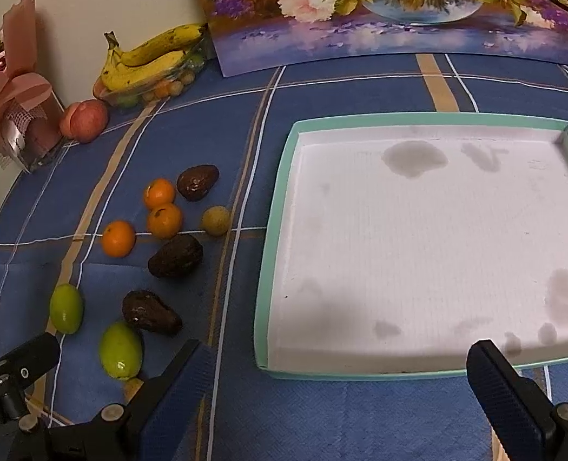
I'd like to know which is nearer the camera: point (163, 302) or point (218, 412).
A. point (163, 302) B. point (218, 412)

B

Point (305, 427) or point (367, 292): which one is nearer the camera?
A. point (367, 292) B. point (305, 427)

B

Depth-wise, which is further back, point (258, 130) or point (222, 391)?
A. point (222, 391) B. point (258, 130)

B

